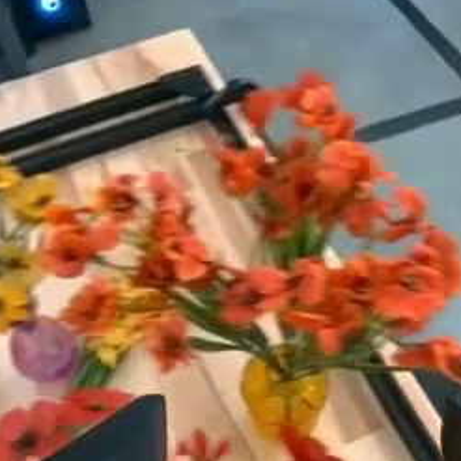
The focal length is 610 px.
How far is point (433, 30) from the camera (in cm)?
213.9
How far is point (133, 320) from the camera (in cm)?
30.9
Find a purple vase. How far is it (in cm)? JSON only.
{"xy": [43, 344], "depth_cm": 53.7}
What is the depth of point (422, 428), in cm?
54.6
